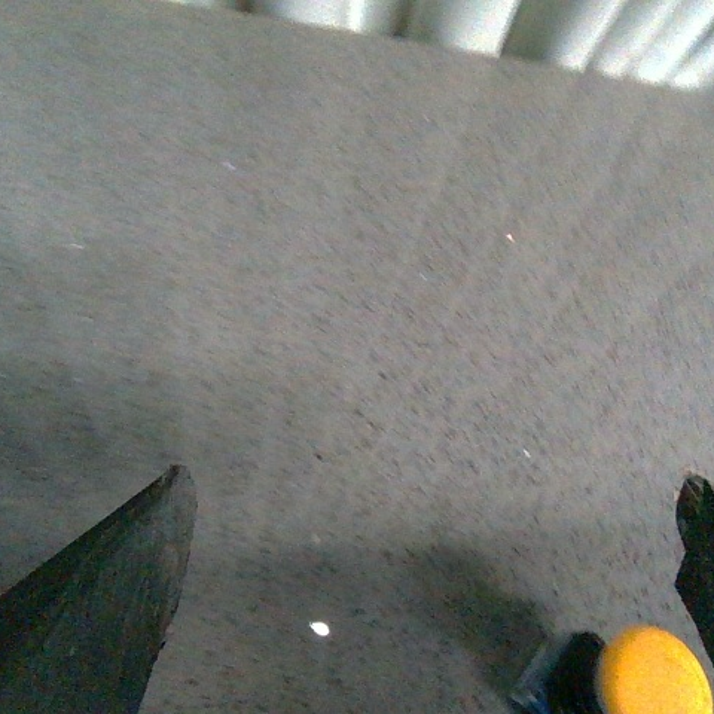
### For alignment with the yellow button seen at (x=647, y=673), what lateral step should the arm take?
3.0 in to the right

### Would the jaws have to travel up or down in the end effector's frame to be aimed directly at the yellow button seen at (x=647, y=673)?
down

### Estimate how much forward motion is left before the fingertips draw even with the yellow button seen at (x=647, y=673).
about 1.3 in

